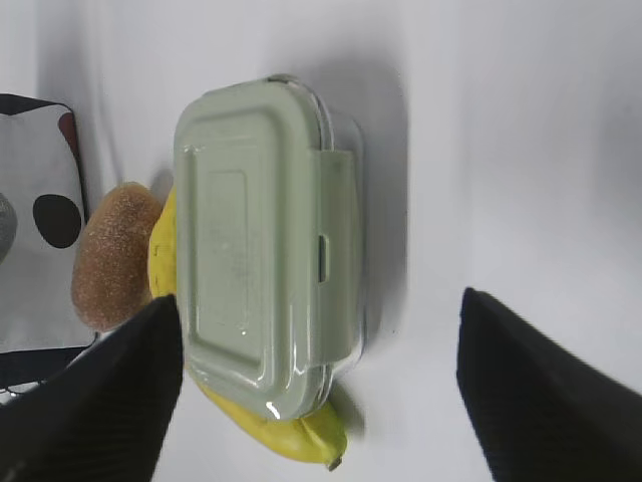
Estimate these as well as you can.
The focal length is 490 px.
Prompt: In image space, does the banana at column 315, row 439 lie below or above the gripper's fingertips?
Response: below

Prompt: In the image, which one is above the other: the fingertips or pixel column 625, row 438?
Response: the fingertips

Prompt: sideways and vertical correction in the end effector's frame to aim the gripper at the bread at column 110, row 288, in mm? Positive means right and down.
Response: (-137, 105)

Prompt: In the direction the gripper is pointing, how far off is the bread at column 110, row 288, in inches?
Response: 7.5

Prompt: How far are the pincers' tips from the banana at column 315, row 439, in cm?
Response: 14.2

